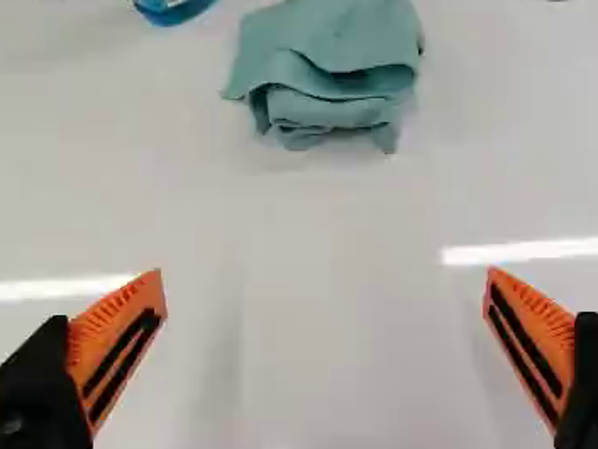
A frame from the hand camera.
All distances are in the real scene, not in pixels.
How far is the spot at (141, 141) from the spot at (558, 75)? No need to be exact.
40 cm
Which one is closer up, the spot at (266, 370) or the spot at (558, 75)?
the spot at (266, 370)
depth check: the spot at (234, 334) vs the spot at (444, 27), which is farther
the spot at (444, 27)
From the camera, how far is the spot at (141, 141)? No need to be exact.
37 cm
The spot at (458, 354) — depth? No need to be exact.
25 cm
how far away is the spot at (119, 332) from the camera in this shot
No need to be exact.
15 cm
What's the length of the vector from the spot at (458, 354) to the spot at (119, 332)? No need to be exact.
19 cm
